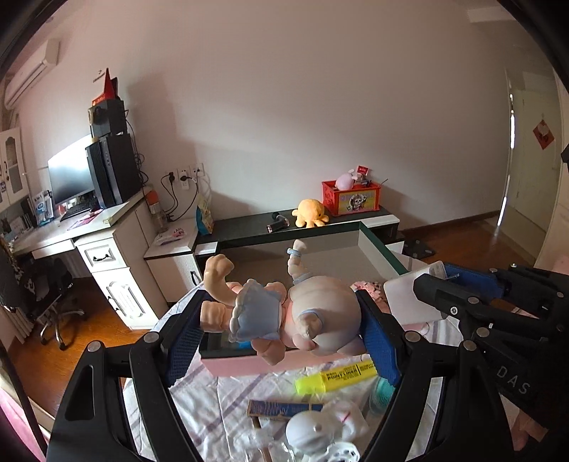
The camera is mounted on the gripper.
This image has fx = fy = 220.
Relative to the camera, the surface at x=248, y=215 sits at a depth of 1364 millimeters.
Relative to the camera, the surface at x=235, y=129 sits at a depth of 1137 millimeters.
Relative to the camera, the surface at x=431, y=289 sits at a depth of 107 millimeters.
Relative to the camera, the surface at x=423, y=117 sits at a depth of 1233 millimeters.
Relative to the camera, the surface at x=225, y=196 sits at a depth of 1305 millimeters.
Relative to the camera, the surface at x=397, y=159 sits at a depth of 1362 millimeters.
